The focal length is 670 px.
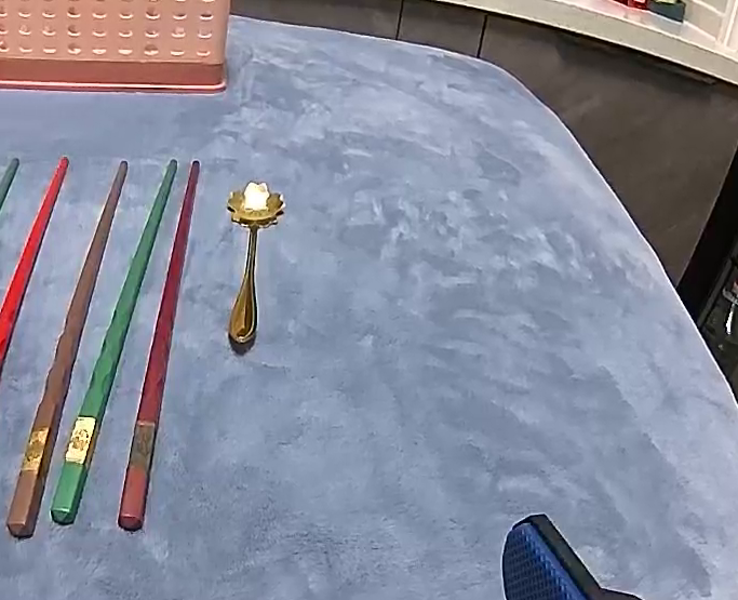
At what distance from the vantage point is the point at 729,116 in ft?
3.28

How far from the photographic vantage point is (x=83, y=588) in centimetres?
16.5

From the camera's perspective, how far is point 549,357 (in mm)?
301

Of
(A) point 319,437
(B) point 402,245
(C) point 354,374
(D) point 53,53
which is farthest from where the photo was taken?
(D) point 53,53

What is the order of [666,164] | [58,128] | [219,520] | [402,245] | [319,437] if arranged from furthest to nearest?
1. [666,164]
2. [58,128]
3. [402,245]
4. [319,437]
5. [219,520]

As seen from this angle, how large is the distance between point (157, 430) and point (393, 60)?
507mm

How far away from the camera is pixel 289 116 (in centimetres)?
45.9

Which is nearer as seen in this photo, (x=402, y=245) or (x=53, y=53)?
(x=402, y=245)

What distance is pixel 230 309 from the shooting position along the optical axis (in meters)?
0.28

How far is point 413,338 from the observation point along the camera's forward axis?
0.29 metres

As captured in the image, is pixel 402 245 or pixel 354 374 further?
pixel 402 245

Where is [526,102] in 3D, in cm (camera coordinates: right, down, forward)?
(15.2, -18.3, 59.9)

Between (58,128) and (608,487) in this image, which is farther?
(58,128)

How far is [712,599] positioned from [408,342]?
0.543 ft

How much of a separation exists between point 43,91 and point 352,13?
1.727ft

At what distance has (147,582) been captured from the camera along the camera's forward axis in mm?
173

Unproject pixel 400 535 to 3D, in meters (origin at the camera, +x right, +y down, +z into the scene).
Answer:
(0.012, 0.075, 0.207)

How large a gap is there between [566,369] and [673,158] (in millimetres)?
902

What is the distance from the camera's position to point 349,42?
65.2 centimetres

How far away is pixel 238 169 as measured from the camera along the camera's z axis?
0.38m

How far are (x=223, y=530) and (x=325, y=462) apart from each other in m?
0.05

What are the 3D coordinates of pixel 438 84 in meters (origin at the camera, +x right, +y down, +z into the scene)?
(0.068, -0.195, 0.589)
